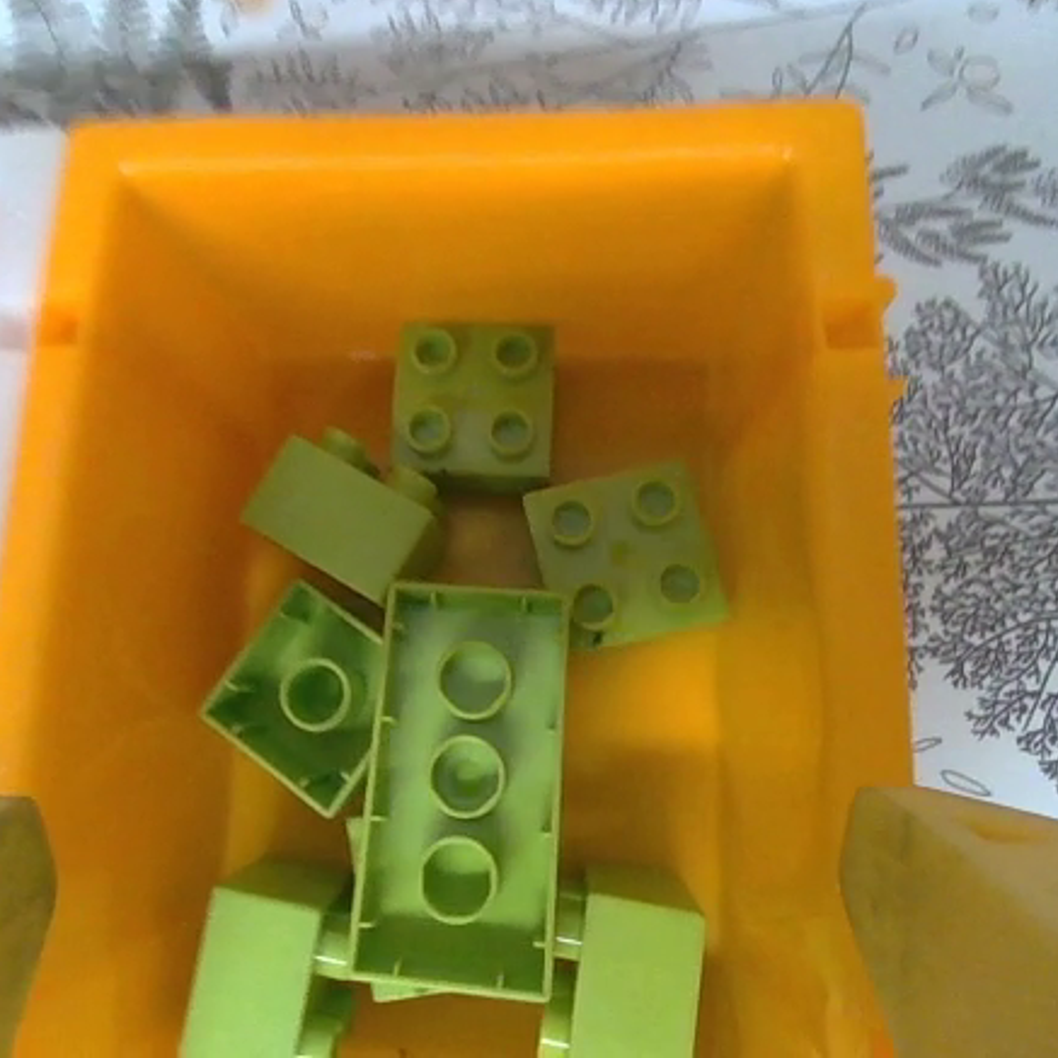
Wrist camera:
> Is the measured width of the green lego at (625, 548) below 20mm? Format: JSON
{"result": false}
> In the picture, is the orange bin at (243, 265) further left or further right than the green lego at (625, 548)? Format: JSON
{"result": "left"}
> Moving the orange bin at (243, 265) toward the green lego at (625, 548): up or down, as seen in the picture? Format: JSON
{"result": "down"}
> Which way along the image's horizontal axis does the square green brick at (291, 700) need to go to meet the green lego at (625, 548)? Reply with left or right. Format: JSON
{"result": "right"}
> If the square green brick at (291, 700) were slid to the orange bin at (243, 265), which way would it move in the image, down or up? Format: JSON
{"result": "up"}
